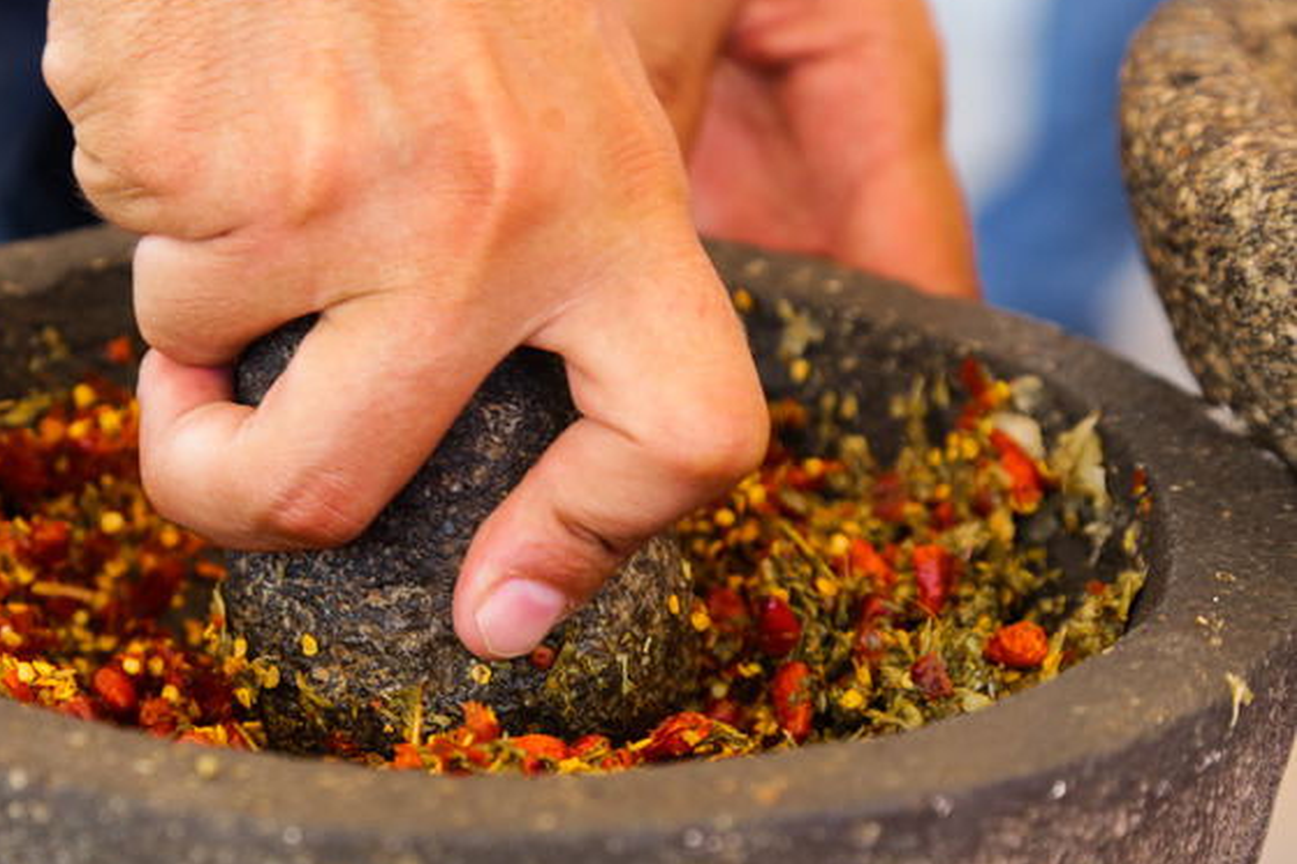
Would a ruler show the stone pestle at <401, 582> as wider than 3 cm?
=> yes
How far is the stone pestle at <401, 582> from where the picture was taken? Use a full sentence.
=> Seen from the camera, the stone pestle at <401, 582> lies at a depth of 403 mm.
